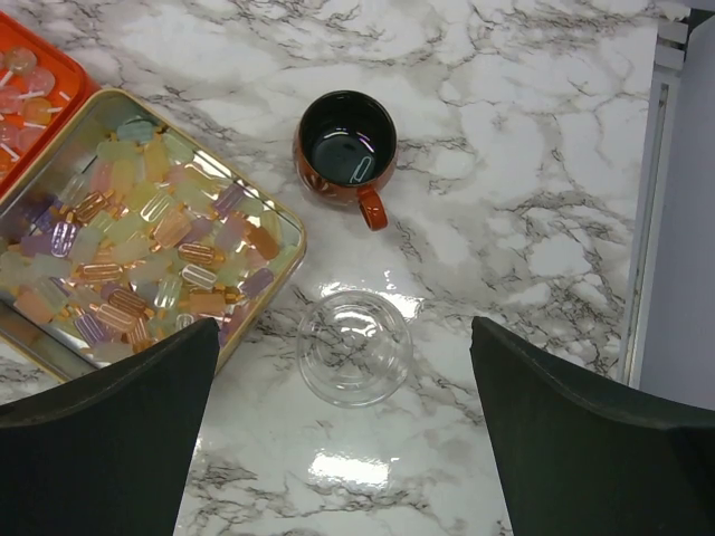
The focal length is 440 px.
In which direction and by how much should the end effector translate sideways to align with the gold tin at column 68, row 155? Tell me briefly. Just about 20.9 centimeters to the left.
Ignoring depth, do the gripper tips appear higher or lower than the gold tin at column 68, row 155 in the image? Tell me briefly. In the image, the gripper tips appear lower than the gold tin at column 68, row 155.
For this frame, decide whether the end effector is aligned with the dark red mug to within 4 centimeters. no
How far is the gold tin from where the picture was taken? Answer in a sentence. That's 32.1 centimeters.
